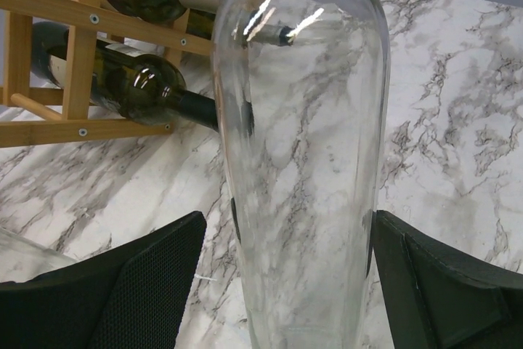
Input: Estimate how far the slat located at (110,21) sits to the left or right of the gripper tips. Report lengths in millimetres. A rough figure will do. Just the number. Use signs: + is right.
Output: -168
Input: How far the fingers are from the rack located at (67,126), in millimetres? A rough figure will do. Just the number.
Output: 262
Input: Is the wine bottle located at (139,90) less than 110 mm from the gripper's fingertips? True or false?
Output: False
Input: How much reach is still needed along the approach axis to get level with the slat located at (110,21), in millimetres? A rough figure will do. Just the number.
Output: 215
